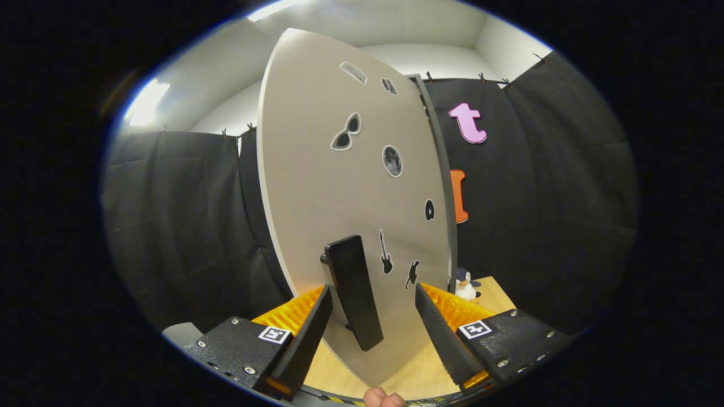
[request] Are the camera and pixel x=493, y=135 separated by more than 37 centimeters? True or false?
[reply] True
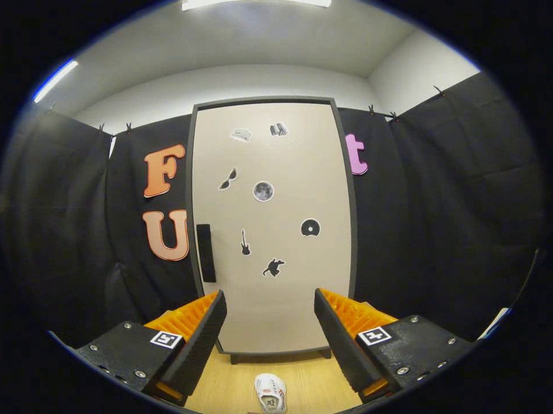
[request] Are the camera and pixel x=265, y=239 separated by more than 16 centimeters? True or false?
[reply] True
